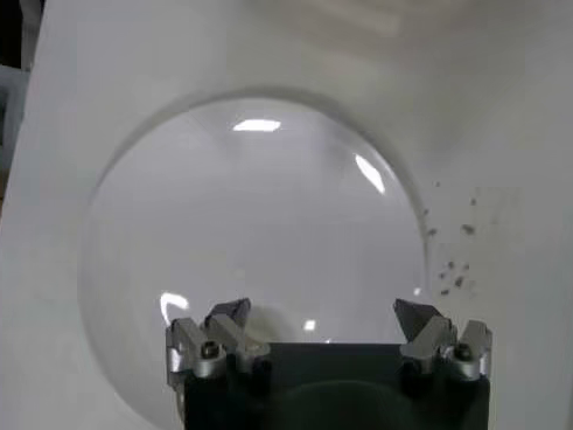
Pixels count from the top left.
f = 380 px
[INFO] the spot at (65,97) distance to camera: 36.1 centimeters
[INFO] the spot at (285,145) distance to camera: 36.2 centimeters
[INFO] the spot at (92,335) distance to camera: 34.5 centimeters
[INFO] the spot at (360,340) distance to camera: 37.8 centimeters
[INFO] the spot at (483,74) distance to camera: 39.5 centimeters
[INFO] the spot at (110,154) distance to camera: 36.3 centimeters
